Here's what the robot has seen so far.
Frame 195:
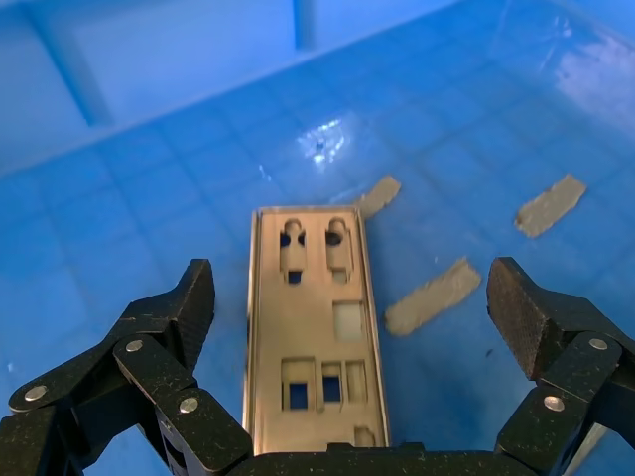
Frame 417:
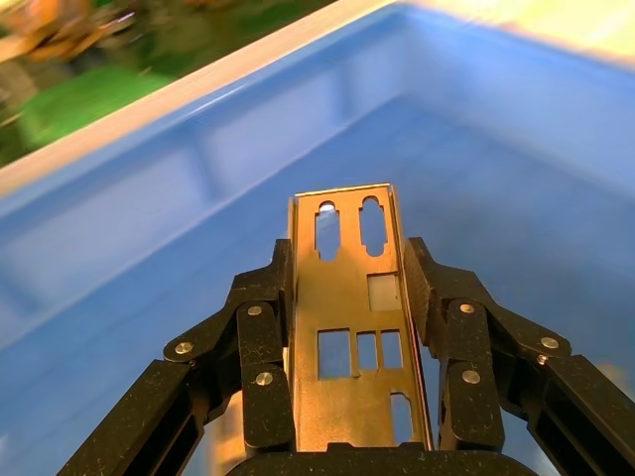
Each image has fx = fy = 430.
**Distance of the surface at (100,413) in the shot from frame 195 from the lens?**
approx. 3.8 in

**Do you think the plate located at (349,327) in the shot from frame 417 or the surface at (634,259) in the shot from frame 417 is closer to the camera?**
the plate located at (349,327) in the shot from frame 417

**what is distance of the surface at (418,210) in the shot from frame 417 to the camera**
approx. 10.5 in

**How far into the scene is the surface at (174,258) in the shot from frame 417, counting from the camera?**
approx. 10.1 in

